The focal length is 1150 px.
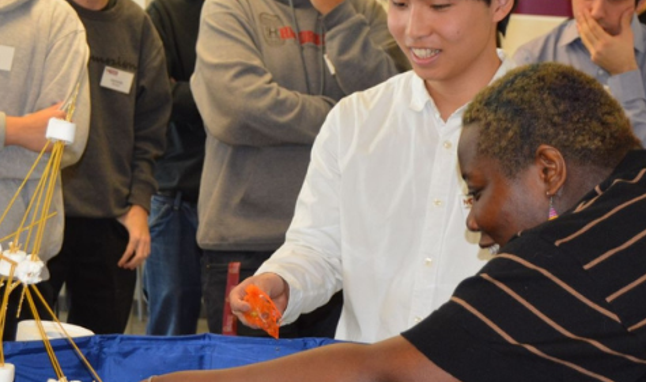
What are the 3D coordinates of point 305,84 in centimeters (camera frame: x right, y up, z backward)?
(-5, 30, -328)

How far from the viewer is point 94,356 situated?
6.00 feet

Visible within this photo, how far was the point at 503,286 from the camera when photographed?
50.1 inches

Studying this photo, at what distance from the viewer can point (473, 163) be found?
1.55 m

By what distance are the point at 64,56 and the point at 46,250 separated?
1.64 ft

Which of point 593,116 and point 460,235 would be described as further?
point 460,235

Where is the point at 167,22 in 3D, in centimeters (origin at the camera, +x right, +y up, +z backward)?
(-56, 61, -417)

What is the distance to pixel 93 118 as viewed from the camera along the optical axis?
139 inches

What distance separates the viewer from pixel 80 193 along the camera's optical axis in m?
3.43

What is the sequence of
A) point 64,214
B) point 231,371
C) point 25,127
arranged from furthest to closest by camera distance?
point 64,214 → point 25,127 → point 231,371

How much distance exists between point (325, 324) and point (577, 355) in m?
1.86

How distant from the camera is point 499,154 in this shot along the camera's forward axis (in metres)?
1.50

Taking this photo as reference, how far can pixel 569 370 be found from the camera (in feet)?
4.11

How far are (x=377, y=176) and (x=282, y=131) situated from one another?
39.4 inches

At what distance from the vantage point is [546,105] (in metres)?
1.49

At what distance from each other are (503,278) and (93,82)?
2.47 meters

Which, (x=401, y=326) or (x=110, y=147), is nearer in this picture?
(x=401, y=326)

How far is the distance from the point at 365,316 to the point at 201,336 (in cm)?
36

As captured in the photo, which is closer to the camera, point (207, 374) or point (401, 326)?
point (207, 374)

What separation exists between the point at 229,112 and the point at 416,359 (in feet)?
6.25

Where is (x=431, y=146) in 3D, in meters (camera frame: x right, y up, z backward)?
(0.20, 0.08, -2.12)

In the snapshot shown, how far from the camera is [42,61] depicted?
2.89 metres

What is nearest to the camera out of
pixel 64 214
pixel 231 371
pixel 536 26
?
pixel 231 371
